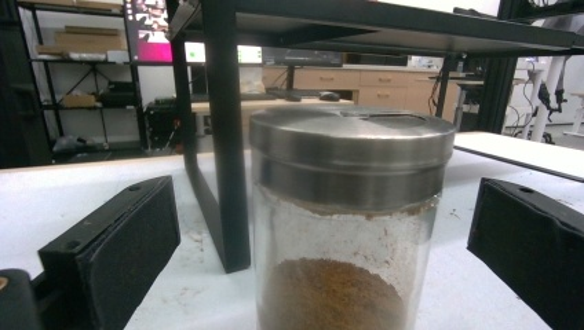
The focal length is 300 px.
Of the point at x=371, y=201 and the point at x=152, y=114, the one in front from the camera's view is the point at x=371, y=201.
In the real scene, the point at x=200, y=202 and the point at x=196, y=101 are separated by one hundred fifteen centimetres, point to point.
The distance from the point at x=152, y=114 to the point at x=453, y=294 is two hundred seventy-one centimetres.
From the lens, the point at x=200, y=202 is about twenty-six centimetres away.
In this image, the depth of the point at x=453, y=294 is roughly sixteen centimetres.
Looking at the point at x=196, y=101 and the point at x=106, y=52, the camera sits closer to the point at x=196, y=101.
